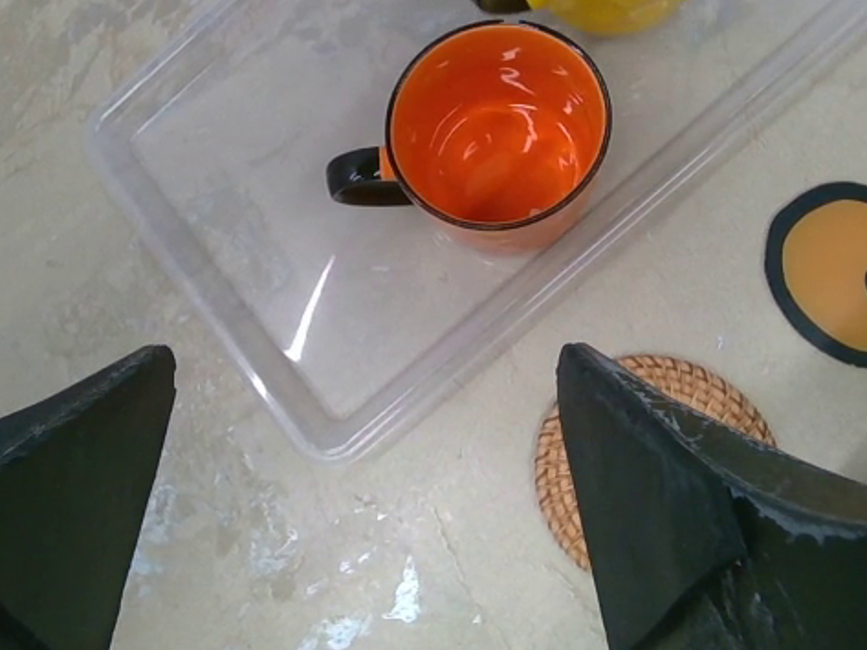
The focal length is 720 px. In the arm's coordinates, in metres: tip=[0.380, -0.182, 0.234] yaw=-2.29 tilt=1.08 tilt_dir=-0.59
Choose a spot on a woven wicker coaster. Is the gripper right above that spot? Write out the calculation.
Woven wicker coaster: at (680, 381)
Where the gripper would land: (480, 392)
Error right in the picture ≈ 0.094 m
Error up in the picture ≈ 0.004 m
Picture right, in the arm's axes = (cos(yaw), sin(yaw)) = (cos(-2.29), sin(-2.29)) = (-0.659, -0.752)
Picture up, in the arm's axes = (-sin(yaw), cos(yaw)) = (0.752, -0.659)
Move = error right × picture right + error up × picture up = 0.094 × (-0.659, -0.752) + 0.004 × (0.752, -0.659) = (-0.059, -0.073) m
Target = tip + move = (0.380, -0.182) + (-0.059, -0.073) = (0.321, -0.255) m
Distance to move = √((-0.059)² + (-0.073)²) = 0.094 m
Lined up (within 0.02 m)? 0.094 ≥ 0.02, so no
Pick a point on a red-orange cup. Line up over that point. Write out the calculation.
Red-orange cup: at (497, 116)
Where the gripper would land: (480, 392)
Error right in the picture ≈ 0.015 m
Error up in the picture ≈ 0.135 m
Picture right, in the arm's axes = (cos(yaw), sin(yaw)) = (cos(-2.29), sin(-2.29)) = (-0.659, -0.752)
Picture up, in the arm's axes = (-sin(yaw), cos(yaw)) = (0.752, -0.659)
Move = error right × picture right + error up × picture up = 0.015 × (-0.659, -0.752) + 0.135 × (0.752, -0.659) = (0.092, -0.100) m
Target = tip + move = (0.380, -0.182) + (0.092, -0.100) = (0.472, -0.282) m
Distance to move = √(0.092² + (-0.100)²) = 0.136 m
Lined up to begin with (within 0.02 m)? 0.136 ≥ 0.02, so no
